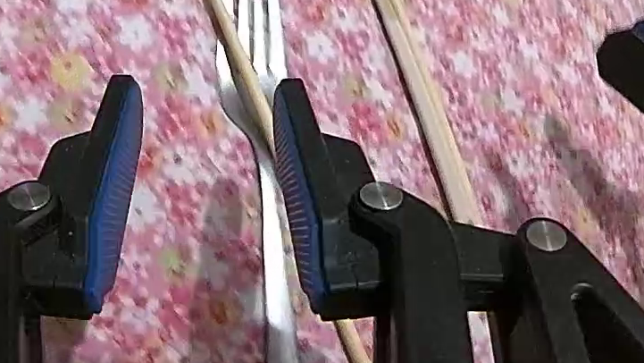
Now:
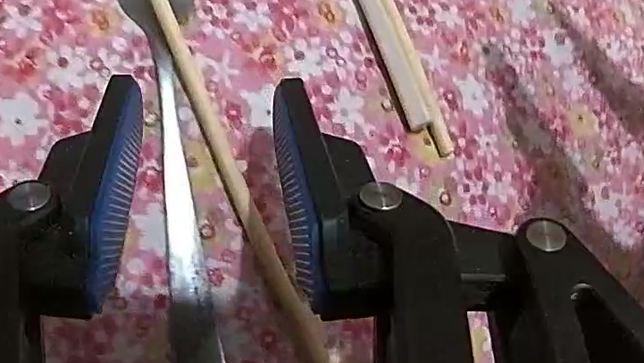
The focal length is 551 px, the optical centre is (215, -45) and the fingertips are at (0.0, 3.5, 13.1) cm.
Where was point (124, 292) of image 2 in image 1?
[228, 359]
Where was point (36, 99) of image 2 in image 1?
[154, 192]
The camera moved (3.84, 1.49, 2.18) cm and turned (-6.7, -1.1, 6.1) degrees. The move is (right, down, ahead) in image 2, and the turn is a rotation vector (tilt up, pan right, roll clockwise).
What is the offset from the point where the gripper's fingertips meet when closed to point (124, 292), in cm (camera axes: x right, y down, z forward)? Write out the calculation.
Same point in image 1: (228, 359)
Lens distortion: too large to triangulate
Depth ≈ 11.1 cm
Right of the camera ≈ -2.1 cm
Down from the camera ≈ 7.9 cm
Offset = (right, down, depth) − fingertips = (-2.1, 7.9, 11.1) − (0.0, 3.5, 13.1) = (-2.1, 4.4, -2.0) cm
Between the fingers? no
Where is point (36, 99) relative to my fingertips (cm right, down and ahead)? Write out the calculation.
Same point in image 1: (154, 192)
Lens distortion: significant, but it mostly cancels in the depth
With the camera's turn undone = (154, 192) rotated by (6.7, 1.1, -6.1) degrees = (188, 123)
Shift in x = 188 − 36 = 152 px
Pixels from centre = 188 − 215 = -27 px
Depth = (focal length × move right − pixels from centre × move ahead) / shift = (551 × 3.84 − (-27) × 2.18) / 152 = (2115.84 − (-58.86)) / 152 = 2174.7 / 152 = 14.3 cm
Right of the camera ≈ -4.9 cm
Down from the camera ≈ 4.0 cm
Offset = (right, down, depth) − fingertips = (-4.9, 4.0, 14.3) − (0.0, 3.5, 13.1) = (-4.9, 0.5, 1.2) cm
Between the fingers? maybe
